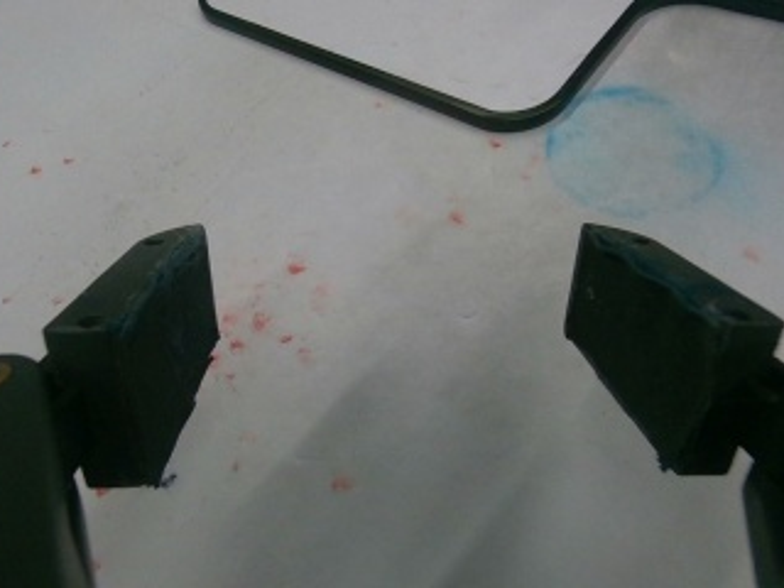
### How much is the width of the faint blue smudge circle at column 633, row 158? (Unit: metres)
0.043 m

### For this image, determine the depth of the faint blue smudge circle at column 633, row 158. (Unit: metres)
0.146 m

